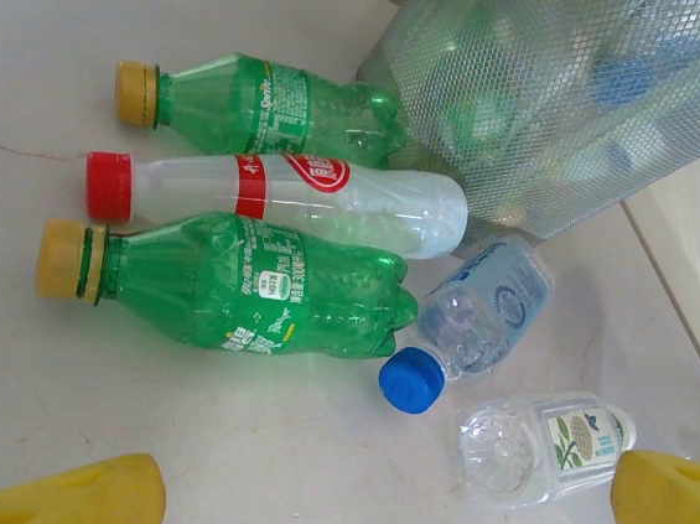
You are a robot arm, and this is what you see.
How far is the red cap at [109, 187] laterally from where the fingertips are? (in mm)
left by 120 mm
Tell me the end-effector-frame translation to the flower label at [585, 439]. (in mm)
right by 113 mm, down by 117 mm and forward by 142 mm
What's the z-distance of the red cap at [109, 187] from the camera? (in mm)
roughly 211 mm
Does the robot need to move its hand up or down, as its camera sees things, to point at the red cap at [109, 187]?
up
